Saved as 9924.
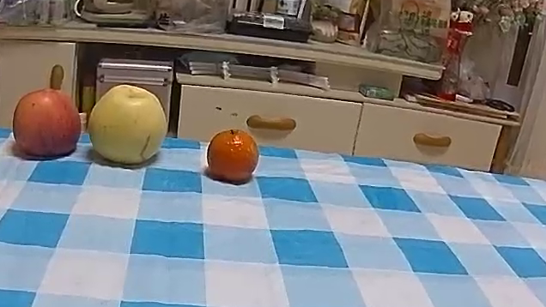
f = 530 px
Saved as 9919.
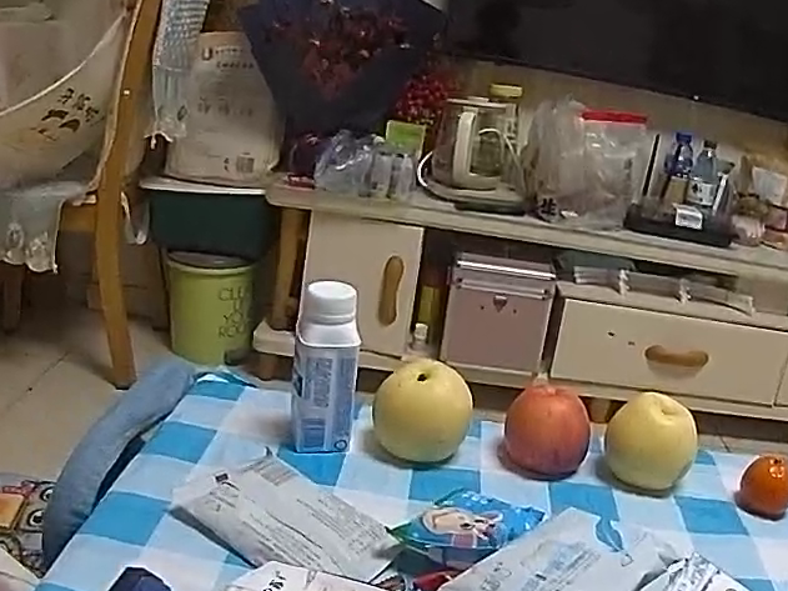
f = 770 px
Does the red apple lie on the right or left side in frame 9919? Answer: right
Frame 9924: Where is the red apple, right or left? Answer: left
